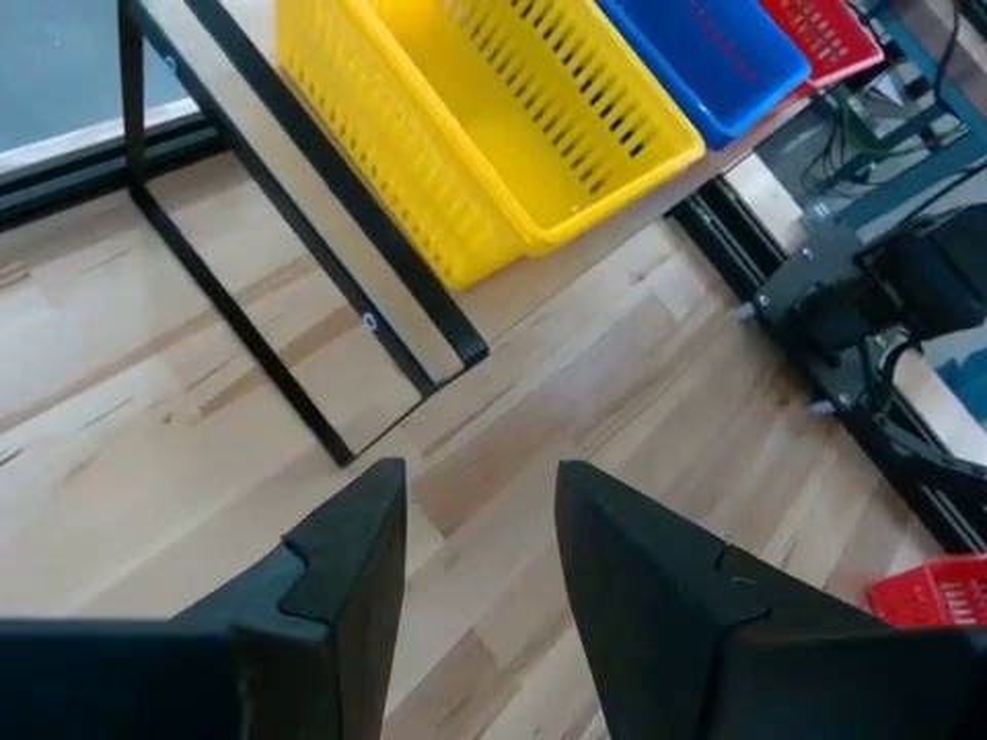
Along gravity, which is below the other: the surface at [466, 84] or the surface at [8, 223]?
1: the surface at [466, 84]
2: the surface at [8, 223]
2
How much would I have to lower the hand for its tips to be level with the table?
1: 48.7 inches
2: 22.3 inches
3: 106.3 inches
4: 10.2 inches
4
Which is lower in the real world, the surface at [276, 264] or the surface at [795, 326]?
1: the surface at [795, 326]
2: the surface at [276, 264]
2
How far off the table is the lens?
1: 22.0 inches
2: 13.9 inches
2
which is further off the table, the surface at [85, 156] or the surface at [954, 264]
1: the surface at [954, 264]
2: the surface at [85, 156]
1
